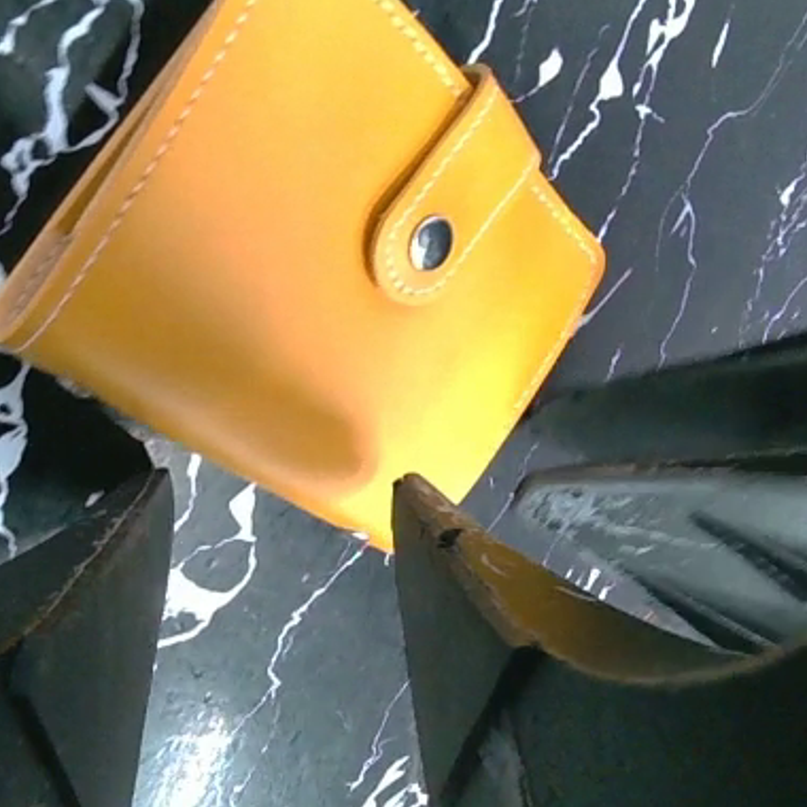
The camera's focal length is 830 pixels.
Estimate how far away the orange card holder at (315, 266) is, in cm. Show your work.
True size ≈ 7.6 cm
Edges: (193, 448), (459, 69)
Size in pixels = sqrt((459 - 193)^2 + (448 - 69)^2) = 463 px
Distance from the camera = focal length * true size / size in pixels = 830 * 7.6 / 463 = 13.6 cm
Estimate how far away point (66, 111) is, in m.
0.117
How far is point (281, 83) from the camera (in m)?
0.118
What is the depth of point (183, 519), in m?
0.158
